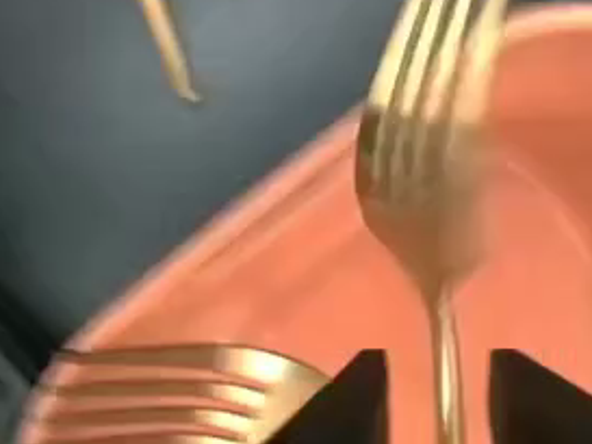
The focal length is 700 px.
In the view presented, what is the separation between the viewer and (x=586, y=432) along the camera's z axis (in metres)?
0.071

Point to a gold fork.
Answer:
(430, 146)

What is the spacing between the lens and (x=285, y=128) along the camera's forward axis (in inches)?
7.69

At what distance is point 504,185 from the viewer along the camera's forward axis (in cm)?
18.3

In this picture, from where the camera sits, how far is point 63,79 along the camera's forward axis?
0.196m

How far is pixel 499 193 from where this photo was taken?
18.4 centimetres

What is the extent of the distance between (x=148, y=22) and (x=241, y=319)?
8.3 cm

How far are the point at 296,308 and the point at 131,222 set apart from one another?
0.050 metres

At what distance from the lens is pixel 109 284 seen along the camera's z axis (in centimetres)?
19.7

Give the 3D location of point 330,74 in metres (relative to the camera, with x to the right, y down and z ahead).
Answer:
(0.010, -0.040, 0.195)

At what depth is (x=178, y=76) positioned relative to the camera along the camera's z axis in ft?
0.641

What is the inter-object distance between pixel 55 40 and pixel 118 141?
0.101 feet

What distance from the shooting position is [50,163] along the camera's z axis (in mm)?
197

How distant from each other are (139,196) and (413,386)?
0.091 m

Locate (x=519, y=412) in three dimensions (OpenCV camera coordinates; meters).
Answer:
(0.028, 0.024, 0.083)
